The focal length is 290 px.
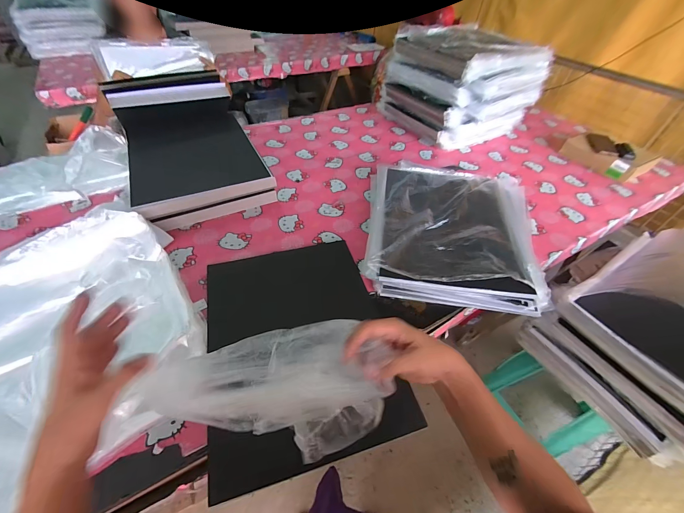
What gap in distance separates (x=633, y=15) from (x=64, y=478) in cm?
256.2

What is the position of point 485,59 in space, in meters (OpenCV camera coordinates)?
(0.529, -0.724, 1.068)

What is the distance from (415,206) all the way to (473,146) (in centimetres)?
66.2

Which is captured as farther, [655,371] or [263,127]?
[263,127]

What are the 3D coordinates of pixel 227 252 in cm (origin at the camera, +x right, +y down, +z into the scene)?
(-32.8, -1.2, 83.2)

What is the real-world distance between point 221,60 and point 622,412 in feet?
9.844

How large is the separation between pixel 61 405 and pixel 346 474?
1.247 meters

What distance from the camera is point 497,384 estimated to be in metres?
1.365

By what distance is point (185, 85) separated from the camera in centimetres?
110.7

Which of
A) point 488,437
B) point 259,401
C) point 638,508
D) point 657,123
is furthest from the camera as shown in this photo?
point 657,123

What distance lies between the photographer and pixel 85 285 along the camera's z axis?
70.2cm

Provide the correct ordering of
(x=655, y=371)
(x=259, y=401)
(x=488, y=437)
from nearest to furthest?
(x=488, y=437) < (x=259, y=401) < (x=655, y=371)

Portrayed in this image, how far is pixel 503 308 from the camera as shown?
735 mm

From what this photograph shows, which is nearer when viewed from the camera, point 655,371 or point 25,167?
point 655,371

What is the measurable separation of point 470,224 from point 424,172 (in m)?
0.299

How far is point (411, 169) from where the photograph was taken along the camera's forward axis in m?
1.091

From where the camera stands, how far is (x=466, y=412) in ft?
1.157

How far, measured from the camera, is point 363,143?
133.9 centimetres

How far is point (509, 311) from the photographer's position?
2.410 feet

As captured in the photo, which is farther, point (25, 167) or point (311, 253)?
point (25, 167)

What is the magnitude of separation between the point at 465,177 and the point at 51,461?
117.5cm

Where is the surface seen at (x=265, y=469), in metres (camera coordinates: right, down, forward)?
(-0.135, 0.378, 0.516)

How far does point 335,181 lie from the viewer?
3.634ft
